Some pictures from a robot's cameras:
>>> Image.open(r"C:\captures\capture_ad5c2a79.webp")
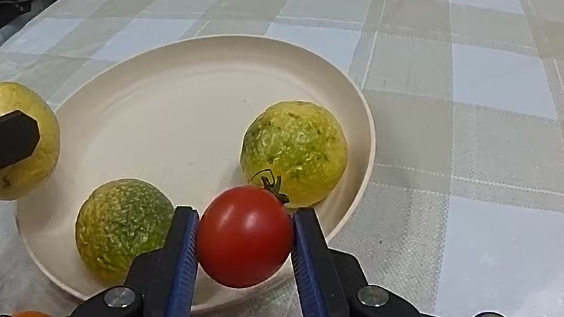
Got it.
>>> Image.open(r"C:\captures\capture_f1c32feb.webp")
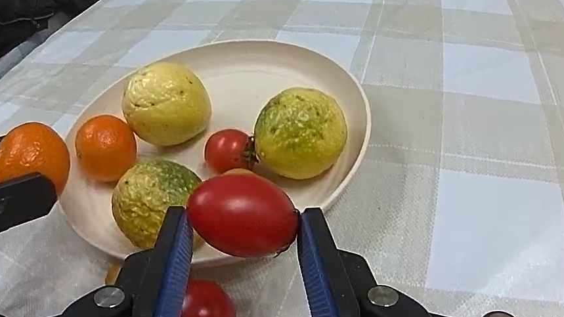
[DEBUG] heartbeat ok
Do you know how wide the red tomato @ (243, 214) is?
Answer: 1.1 inches or so.
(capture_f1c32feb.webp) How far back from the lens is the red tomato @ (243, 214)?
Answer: It's about 4.2 inches away.
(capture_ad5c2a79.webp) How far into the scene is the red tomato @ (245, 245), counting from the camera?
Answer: Somewhere near 3.9 inches.
